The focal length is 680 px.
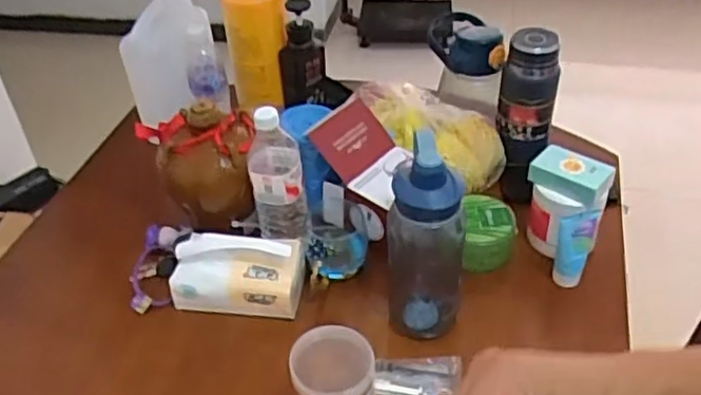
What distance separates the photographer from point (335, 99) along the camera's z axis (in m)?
1.25

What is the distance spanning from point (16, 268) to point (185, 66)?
0.40 meters

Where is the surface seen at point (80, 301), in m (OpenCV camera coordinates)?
(-0.360, 0.139, 0.897)

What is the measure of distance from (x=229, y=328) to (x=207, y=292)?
0.06 metres

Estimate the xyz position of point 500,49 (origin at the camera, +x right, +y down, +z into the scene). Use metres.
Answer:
(0.224, -0.222, 1.033)

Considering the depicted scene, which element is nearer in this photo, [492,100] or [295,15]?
[295,15]

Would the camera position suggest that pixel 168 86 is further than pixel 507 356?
Yes

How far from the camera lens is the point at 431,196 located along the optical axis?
718mm

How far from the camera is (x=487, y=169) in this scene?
100.1 centimetres

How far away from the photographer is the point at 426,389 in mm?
793

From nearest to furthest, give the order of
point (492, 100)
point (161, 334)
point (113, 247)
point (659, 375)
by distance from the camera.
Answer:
point (659, 375)
point (161, 334)
point (113, 247)
point (492, 100)

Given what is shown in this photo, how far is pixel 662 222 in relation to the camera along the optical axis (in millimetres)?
2228

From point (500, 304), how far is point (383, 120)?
313 millimetres

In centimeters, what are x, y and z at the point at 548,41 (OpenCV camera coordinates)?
(27.7, -21.8, 97.0)

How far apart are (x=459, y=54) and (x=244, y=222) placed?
420 millimetres

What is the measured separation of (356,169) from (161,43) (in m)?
0.38

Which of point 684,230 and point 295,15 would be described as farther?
point 684,230

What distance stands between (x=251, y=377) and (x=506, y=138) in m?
0.53

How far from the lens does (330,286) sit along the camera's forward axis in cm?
91.2

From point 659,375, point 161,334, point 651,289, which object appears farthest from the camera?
point 651,289

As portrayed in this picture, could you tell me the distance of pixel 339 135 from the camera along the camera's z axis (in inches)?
37.67

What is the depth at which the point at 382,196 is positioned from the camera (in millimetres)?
910

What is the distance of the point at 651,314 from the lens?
214.7 cm
